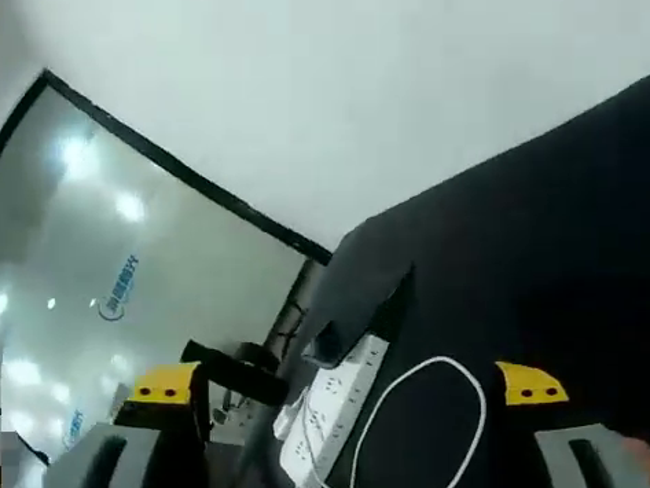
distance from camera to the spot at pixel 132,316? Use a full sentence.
From where the picture was taken, the spot at pixel 132,316 is about 763 mm away.
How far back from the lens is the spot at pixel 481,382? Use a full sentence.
The spot at pixel 481,382 has a depth from the camera of 162 mm.
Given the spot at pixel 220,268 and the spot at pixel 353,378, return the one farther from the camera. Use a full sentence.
Measured from the camera, the farther of the spot at pixel 220,268 and the spot at pixel 353,378 is the spot at pixel 220,268.
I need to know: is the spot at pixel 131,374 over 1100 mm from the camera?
nope
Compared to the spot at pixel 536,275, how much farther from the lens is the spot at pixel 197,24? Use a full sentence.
Along the viewing axis, the spot at pixel 197,24 lies beyond the spot at pixel 536,275 by 139 mm.
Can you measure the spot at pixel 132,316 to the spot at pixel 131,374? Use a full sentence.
In the real scene, the spot at pixel 132,316 and the spot at pixel 131,374 are separated by 196 mm, point to point.
